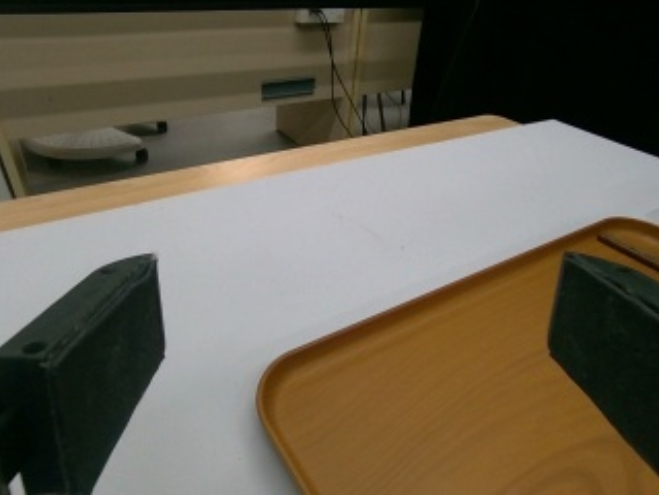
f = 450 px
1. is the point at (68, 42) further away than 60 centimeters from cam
Yes.
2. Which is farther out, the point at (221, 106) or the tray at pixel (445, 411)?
point at (221, 106)
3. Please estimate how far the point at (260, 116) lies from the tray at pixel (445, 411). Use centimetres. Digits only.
226.1
